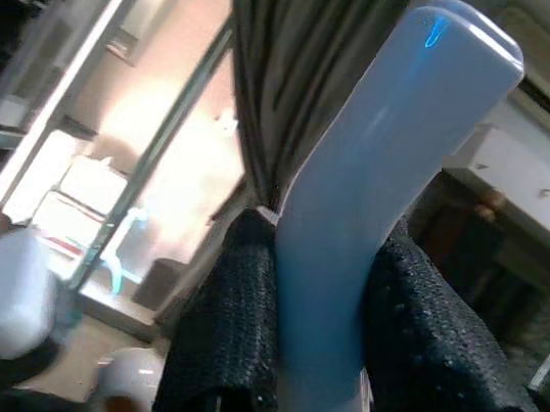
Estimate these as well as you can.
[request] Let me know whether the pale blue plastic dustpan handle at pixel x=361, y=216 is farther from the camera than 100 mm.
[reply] no
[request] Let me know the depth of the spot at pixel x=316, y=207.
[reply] 75 mm
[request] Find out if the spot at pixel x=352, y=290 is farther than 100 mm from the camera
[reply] no
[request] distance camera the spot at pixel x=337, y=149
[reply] 74 mm
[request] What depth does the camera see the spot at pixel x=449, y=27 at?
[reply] 66 mm
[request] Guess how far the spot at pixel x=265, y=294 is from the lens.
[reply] 69 mm
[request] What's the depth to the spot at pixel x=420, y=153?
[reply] 76 mm
